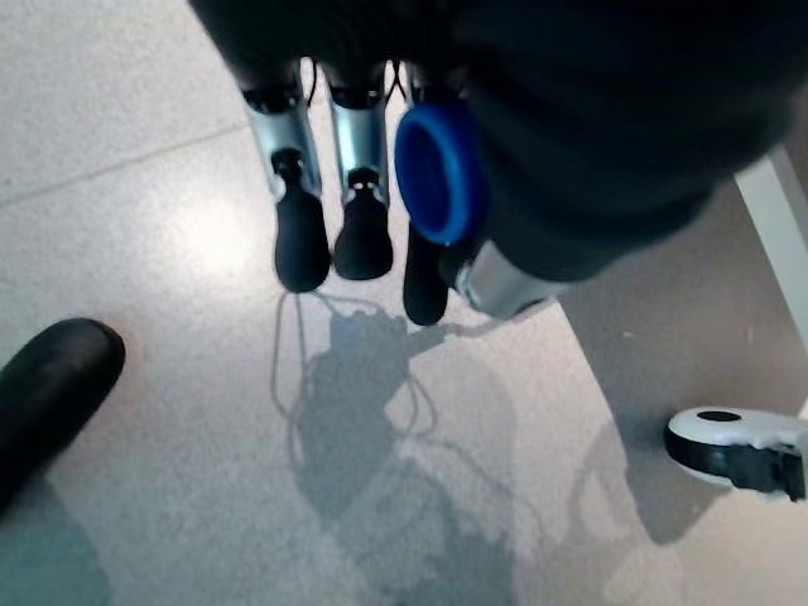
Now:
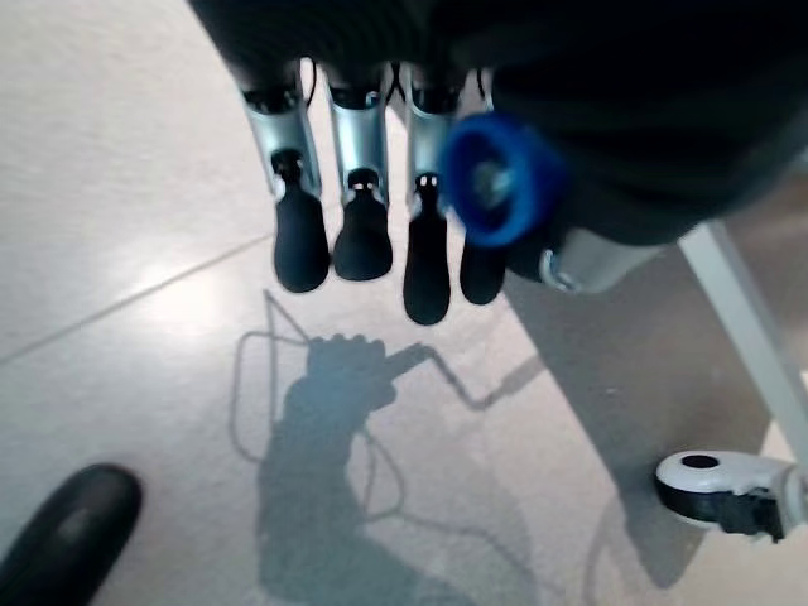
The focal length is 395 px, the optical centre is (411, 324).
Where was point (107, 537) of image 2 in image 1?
[82, 384]
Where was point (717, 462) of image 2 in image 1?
[738, 417]
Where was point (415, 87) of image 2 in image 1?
on the gripper
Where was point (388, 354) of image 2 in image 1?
hidden
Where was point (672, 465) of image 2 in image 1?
[686, 417]
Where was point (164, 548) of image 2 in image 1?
[141, 409]
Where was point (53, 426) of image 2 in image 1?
[41, 275]
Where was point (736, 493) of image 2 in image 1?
[755, 446]
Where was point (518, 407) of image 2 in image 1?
[522, 333]
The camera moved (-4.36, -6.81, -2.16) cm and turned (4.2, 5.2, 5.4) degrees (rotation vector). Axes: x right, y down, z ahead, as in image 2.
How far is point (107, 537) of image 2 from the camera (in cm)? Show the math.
Match in image 1: (82, 384)
Lens distortion: small
With the camera's turn undone = (82, 384) rotated by (-4.2, -5.2, -5.4) degrees = (19, 457)
Disparity in x = 19 - 107 = -88 px
Pixels from centre = 19 - 411 = -392 px
Depth = (focal length · move right - pixels from centre · move ahead) / disparity = (395 · (-4.36) - (-392) · (-2.16)) / (-88) = (-1722.2 - 846.72) / (-88) = -2568.92 / (-88) = 29.2 cm
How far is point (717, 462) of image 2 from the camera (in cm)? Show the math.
Match in image 1: (738, 417)
Lens distortion: small
With the camera's turn undone = (738, 417) rotated by (-4.2, -5.2, -5.4) degrees = (694, 412)
Disparity in y = 412 - 462 = -50 px
Pixels from centre = 412 - 324 = 88 px
Depth = (focal length · move down - pixels from centre · move ahead) / disparity = (395 · (-6.81) - 88 · (-2.16)) / (-50) = (-2689.95 - (-190.08)) / (-50) = -2499.87 / (-50) = 50.0 cm
